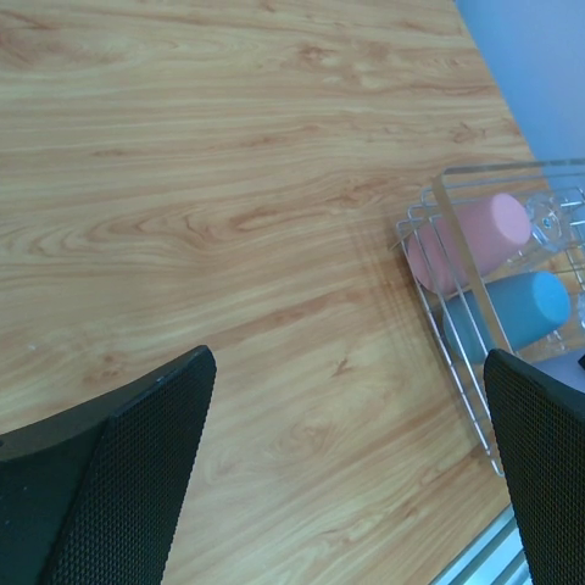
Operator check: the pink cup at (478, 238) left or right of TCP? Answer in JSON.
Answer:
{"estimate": "right"}
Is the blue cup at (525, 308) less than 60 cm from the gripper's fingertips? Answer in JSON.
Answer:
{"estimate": true}
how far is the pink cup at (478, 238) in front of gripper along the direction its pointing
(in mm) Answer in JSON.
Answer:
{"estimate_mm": 238}
